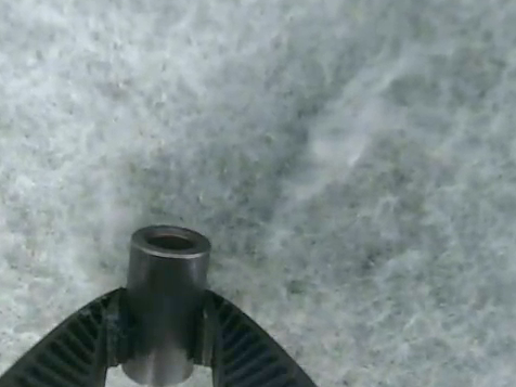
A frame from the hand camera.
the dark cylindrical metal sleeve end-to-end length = 3.9 centimetres
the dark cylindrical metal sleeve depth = 10.8 centimetres
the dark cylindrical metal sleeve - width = 1.7 centimetres
